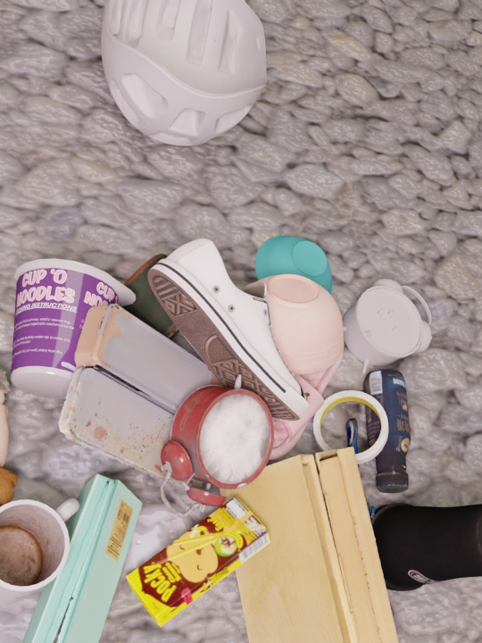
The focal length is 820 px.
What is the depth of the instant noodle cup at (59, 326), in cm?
89.7
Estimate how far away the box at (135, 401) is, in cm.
89.8
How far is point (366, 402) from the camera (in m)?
1.026
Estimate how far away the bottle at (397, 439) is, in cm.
106.6
